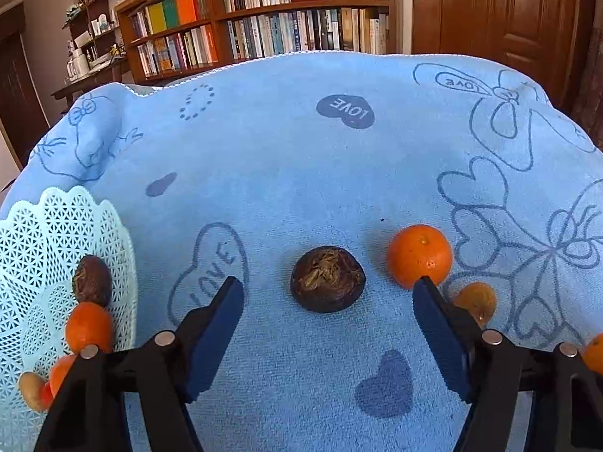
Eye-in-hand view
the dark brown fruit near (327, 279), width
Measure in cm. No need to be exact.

Somewhere near 4 cm.

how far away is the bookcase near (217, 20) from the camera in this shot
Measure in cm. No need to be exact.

Somewhere near 106 cm.

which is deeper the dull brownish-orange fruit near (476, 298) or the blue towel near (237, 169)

It's the blue towel.

